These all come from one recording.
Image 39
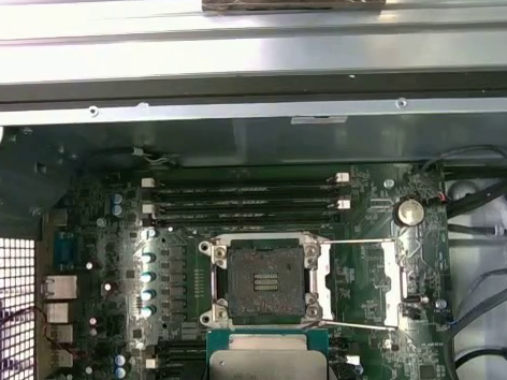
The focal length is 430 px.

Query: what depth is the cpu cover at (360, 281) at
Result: approximately 32.8 cm
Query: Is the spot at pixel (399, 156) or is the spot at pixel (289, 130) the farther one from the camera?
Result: the spot at pixel (399, 156)
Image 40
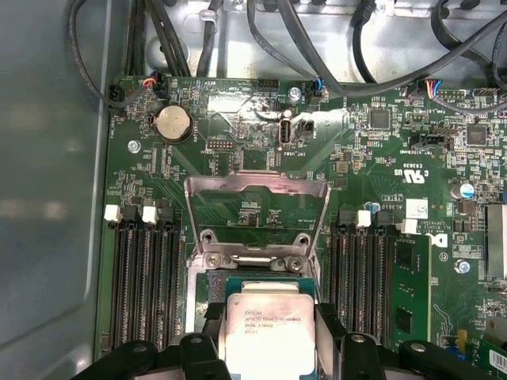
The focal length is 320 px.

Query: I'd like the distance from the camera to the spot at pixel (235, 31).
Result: approximately 20.7 cm
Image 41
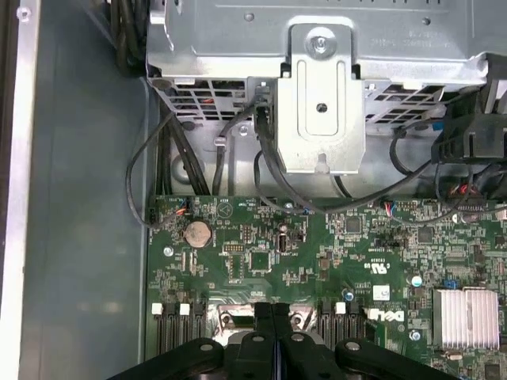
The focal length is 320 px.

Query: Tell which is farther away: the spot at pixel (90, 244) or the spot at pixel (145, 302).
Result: the spot at pixel (145, 302)
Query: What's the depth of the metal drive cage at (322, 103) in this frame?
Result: approximately 17.2 cm
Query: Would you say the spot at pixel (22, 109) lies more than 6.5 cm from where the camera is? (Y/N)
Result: Y
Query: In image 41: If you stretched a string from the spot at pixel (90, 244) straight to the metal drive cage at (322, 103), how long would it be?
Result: approximately 14.3 cm
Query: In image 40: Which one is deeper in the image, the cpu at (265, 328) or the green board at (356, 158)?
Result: the green board
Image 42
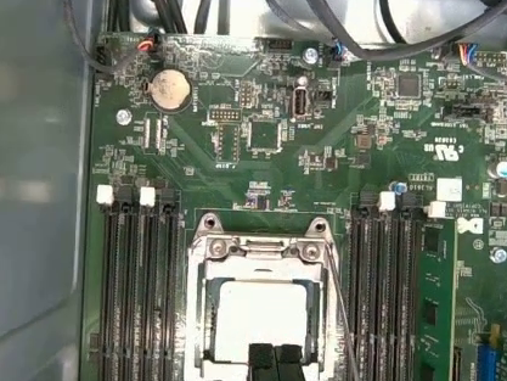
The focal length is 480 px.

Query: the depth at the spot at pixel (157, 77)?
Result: approximately 24.0 cm
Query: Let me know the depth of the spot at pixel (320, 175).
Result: approximately 24.7 cm
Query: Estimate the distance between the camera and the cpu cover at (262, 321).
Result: approximately 23.7 cm
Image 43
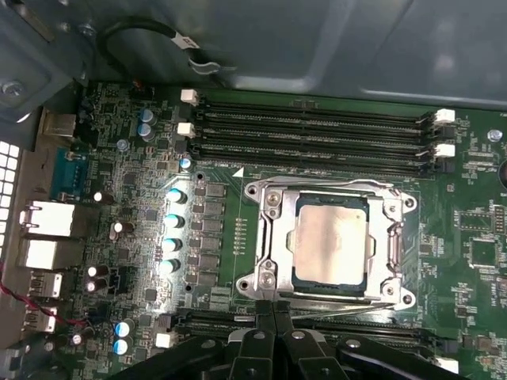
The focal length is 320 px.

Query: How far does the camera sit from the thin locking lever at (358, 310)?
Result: approximately 17.7 cm
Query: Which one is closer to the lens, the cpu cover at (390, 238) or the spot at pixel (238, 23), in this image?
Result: the spot at pixel (238, 23)
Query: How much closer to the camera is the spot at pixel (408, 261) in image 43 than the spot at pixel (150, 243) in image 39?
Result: 14.7 cm
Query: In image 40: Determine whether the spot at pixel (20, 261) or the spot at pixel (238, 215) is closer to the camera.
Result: the spot at pixel (20, 261)
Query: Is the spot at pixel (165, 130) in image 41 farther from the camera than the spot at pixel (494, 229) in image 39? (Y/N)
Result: N
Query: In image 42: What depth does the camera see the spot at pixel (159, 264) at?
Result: approximately 24.4 cm
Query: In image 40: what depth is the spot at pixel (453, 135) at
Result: approximately 18.6 cm
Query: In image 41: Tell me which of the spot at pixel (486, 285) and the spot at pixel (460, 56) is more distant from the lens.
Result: the spot at pixel (486, 285)
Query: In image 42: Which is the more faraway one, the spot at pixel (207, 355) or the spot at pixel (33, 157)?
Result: the spot at pixel (207, 355)
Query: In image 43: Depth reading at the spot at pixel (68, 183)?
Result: approximately 18.1 cm
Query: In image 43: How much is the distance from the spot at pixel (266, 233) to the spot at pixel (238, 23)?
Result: approximately 10.9 cm
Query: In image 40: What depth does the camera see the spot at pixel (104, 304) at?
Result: approximately 17.9 cm
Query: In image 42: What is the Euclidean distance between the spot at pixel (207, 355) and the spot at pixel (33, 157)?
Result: approximately 12.6 cm
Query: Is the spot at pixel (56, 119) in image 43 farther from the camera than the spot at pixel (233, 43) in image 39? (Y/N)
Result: N
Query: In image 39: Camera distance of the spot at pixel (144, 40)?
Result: approximately 37.7 cm
